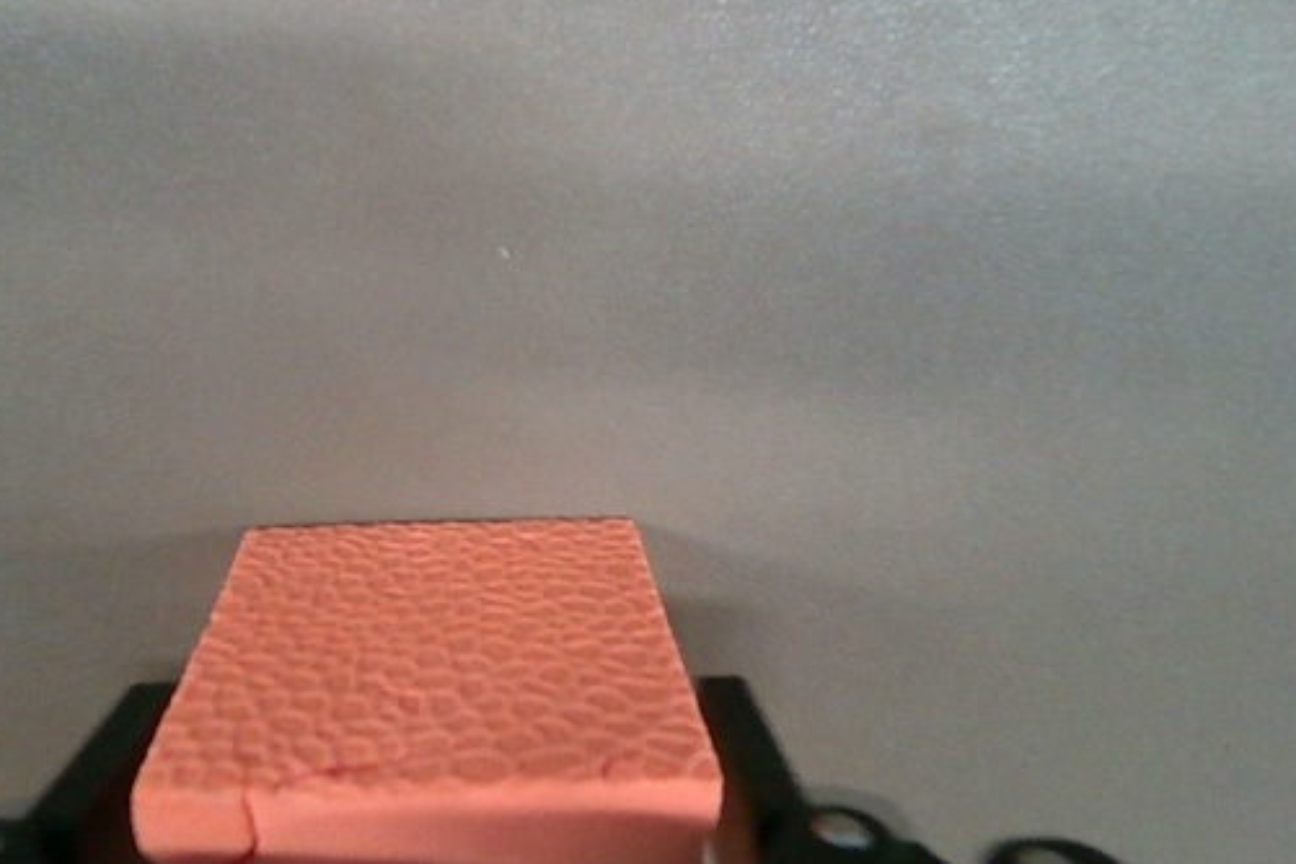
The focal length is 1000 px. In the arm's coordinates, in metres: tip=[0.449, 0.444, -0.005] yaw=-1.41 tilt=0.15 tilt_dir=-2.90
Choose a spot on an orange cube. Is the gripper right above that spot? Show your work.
Orange cube: pixel (438, 710)
Going straight down, the gripper lands at: (441, 702)
Error right in the image: about 0.003 m
Error up in the image: about 0.032 m
Image right, in the arm's axes = (cos(yaw), sin(yaw)) = (cos(-1.41), sin(-1.41)) = (0.160, -0.987)
Image up, in the arm's axes = (-sin(yaw), cos(yaw)) = (0.987, 0.160)
Move = error right * image right + error up * image up = 0.003 * (0.160, -0.987) + 0.032 * (0.987, 0.160) = (0.032, 0.002) m
Target = tip + move = (0.449, 0.444) + (0.032, 0.002) = (0.481, 0.446) m
Distance to move = sqrt(0.032^2 + 0.002^2) = 0.032 m
Lined up (within 0.02 m)? 0.032 >= 0.02, so no
